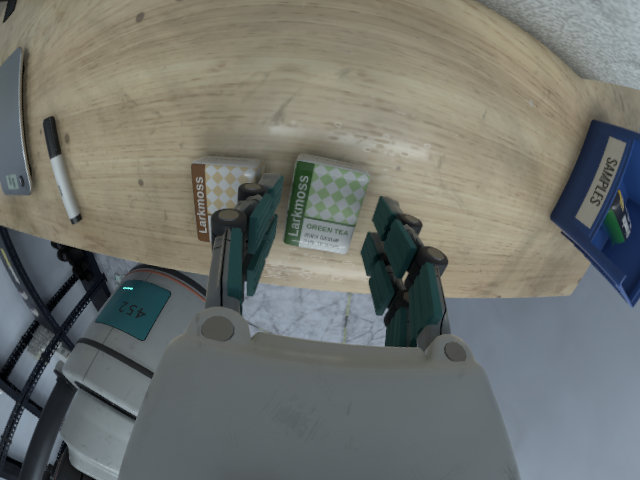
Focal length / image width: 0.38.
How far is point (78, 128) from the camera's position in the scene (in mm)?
143

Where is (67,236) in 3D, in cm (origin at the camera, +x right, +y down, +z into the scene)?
(-36.4, -0.5, 21.3)

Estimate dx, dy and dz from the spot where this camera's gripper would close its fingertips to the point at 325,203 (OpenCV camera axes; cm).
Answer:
(0.0, -1.9, 1.7)

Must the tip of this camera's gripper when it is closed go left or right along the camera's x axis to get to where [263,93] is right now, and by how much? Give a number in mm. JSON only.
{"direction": "left", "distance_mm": 44}

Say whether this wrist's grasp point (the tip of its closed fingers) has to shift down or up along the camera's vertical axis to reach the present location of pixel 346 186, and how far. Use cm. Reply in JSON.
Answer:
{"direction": "up", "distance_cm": 3.0}

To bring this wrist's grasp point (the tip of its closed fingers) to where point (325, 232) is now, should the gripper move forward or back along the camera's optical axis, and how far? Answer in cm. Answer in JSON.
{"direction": "forward", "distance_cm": 3.0}

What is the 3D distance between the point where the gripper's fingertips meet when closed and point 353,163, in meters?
0.063

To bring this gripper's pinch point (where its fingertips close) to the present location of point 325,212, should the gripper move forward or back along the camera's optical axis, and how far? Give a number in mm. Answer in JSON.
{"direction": "forward", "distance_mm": 21}

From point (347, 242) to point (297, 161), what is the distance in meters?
0.071

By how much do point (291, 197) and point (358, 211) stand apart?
0.048 meters

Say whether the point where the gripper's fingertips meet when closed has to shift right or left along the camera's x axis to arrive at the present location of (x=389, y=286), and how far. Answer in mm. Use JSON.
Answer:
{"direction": "right", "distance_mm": 33}

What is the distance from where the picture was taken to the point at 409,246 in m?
0.105

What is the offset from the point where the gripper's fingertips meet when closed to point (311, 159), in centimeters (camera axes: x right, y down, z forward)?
(-0.9, -4.8, 0.8)

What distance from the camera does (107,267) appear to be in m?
1.356

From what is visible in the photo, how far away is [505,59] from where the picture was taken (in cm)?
11.8

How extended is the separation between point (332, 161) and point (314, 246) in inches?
2.56

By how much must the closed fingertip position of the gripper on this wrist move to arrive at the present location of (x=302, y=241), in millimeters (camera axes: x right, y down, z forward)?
(-17, 7, 34)

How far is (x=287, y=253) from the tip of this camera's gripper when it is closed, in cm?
8.1

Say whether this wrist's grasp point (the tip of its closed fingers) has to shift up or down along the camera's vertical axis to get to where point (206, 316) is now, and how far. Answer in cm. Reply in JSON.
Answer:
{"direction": "down", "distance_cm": 2.4}

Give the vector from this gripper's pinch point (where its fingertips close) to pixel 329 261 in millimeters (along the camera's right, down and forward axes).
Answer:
(6, 26, 76)
